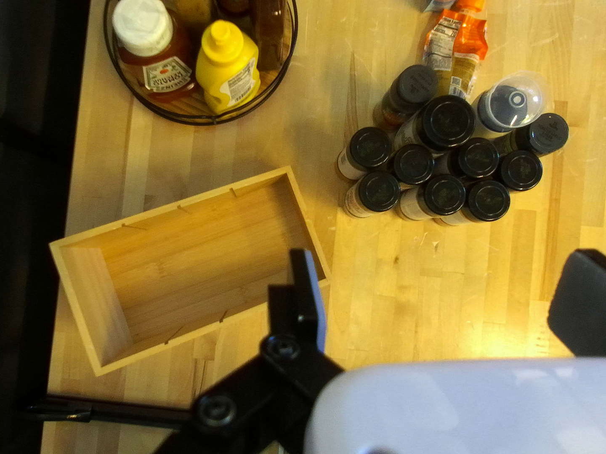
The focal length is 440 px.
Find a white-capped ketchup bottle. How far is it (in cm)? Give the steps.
Location: (143, 51)
Opposite edges: (121, 59), (188, 36)
Span in the image = √((188 - 121)² + (59 - 36)²) = 71 px
Actual span ≈ 7.2 cm
Depth = focal length · actual span / span in the image = 440 · 7.2 / 71 = 44.6 cm
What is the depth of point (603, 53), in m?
0.571
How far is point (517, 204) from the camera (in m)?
0.569
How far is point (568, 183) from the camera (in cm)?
56.8
